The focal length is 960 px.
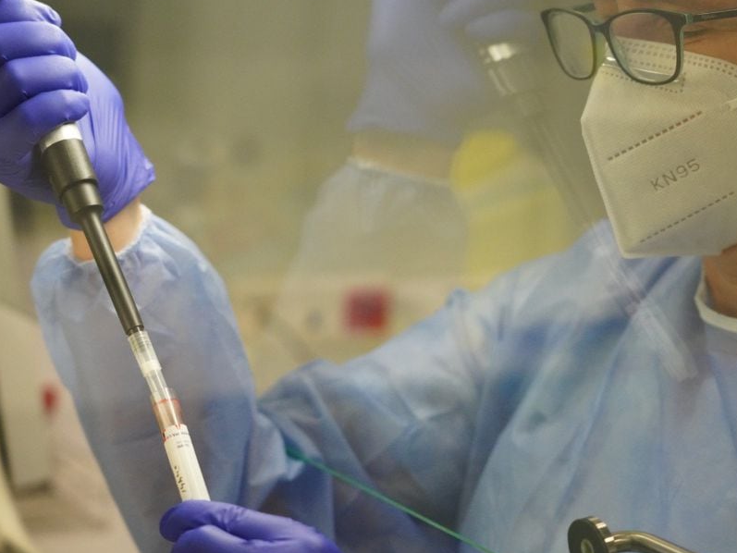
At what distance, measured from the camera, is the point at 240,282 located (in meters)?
1.17

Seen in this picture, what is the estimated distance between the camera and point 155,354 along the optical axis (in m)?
0.87

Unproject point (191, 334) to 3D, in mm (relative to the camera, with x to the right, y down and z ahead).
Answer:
(-177, 58, 963)

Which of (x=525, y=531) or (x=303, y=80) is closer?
(x=525, y=531)

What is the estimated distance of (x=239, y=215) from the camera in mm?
1587

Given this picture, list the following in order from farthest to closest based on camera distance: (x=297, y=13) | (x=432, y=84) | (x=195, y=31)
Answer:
(x=195, y=31) > (x=297, y=13) > (x=432, y=84)

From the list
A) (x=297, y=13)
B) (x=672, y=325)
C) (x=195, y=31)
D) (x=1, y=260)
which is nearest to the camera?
(x=672, y=325)

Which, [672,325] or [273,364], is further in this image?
[273,364]

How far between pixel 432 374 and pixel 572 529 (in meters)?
0.25

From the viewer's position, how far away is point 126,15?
1889 mm

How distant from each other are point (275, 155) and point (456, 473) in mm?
682

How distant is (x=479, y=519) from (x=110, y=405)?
400 millimetres

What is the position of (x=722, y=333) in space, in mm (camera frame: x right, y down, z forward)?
(266, 43, 718)

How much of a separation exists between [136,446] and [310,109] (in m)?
0.48

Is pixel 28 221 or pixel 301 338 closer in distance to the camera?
pixel 301 338

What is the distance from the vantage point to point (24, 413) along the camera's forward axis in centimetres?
174

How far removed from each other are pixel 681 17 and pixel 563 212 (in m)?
0.20

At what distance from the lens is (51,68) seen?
81cm

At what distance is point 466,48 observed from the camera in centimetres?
84

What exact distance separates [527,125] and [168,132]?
1.26 metres

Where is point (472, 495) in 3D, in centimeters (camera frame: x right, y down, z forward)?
(10, 21, 93)

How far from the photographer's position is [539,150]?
2.62 feet

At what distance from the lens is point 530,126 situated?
2.63ft
